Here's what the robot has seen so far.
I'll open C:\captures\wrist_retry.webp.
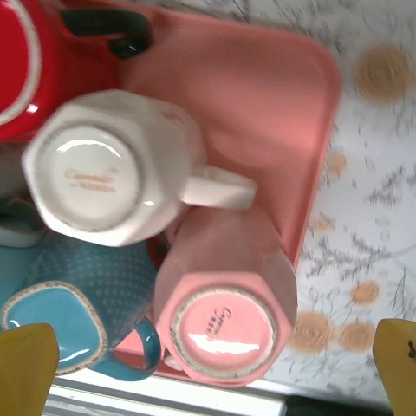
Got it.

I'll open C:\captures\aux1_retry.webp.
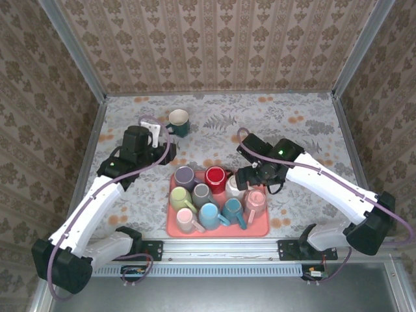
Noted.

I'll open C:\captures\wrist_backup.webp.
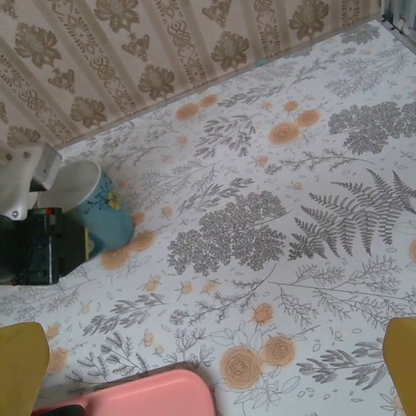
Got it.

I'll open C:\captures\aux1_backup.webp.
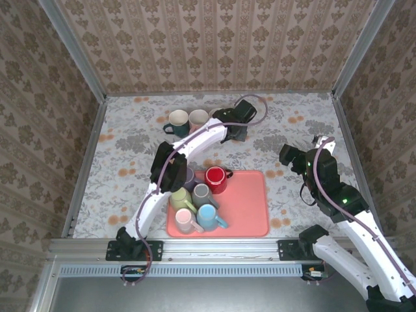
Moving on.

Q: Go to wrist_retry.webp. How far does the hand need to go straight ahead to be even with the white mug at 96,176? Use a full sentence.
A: The approach depth from the fingertips to the white mug at 96,176 is about 6 cm.
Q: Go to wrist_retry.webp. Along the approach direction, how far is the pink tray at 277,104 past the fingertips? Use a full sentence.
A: Counting only the direction the gripper points, the pink tray at 277,104 is ahead of the jaw tips by 17 cm.
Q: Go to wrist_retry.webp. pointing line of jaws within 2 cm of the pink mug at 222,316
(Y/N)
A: N
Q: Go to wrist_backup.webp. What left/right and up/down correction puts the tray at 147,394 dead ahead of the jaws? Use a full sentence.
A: Getting the TCP in line with the tray at 147,394 takes 6 cm to the left and 24 cm down.
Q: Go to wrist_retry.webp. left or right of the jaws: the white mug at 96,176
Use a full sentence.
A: To line up with the white mug at 96,176, the gripper must shift left.
